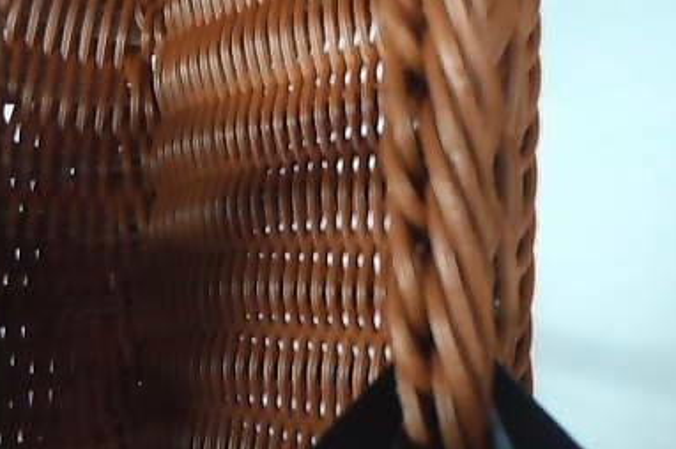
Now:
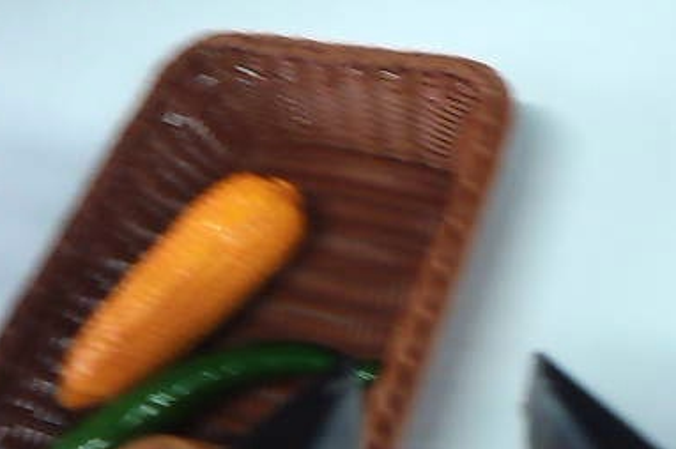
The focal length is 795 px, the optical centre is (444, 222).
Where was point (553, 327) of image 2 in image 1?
out of view
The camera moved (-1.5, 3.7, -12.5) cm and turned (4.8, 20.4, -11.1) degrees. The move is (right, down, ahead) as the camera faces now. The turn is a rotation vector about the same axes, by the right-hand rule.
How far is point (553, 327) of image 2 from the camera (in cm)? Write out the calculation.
In image 1: out of view, so can't triangulate
Depth ≈ 38.1 cm
